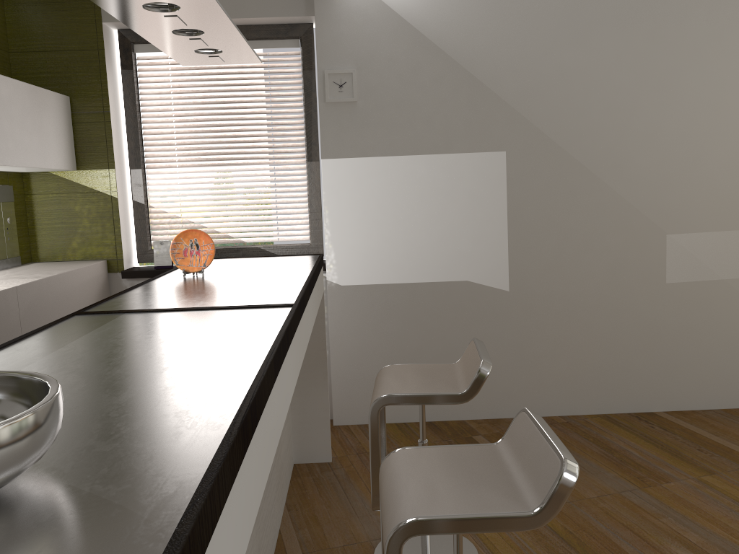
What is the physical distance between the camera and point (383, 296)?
12.8 ft

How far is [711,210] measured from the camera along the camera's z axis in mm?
3870

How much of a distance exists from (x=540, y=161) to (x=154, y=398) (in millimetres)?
3193

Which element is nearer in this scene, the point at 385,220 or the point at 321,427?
the point at 321,427

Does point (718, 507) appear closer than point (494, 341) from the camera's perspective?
Yes

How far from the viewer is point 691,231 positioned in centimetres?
389

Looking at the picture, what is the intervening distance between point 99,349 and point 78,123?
9.39 ft

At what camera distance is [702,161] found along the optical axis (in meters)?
3.83

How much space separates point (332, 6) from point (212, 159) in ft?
3.90

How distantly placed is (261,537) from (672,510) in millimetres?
1812

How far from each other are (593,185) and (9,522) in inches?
145

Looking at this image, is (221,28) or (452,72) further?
(452,72)

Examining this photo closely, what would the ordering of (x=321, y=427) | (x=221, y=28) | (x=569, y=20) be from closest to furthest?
(x=221, y=28) → (x=321, y=427) → (x=569, y=20)

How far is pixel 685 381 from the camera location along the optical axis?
13.2 ft

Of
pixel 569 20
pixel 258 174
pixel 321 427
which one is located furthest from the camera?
pixel 258 174

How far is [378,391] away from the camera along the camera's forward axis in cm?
235

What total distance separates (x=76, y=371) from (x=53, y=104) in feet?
9.36

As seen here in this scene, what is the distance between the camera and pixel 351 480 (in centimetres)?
325

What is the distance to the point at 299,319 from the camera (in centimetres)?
188

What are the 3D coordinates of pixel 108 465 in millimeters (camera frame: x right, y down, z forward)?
(-329, 238, 807)

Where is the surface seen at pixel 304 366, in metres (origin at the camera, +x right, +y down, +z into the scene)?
(-0.34, 0.48, 3.39)

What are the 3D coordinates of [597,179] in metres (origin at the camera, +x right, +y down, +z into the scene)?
(1.37, -0.59, 3.83)

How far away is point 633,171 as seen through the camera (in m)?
3.83
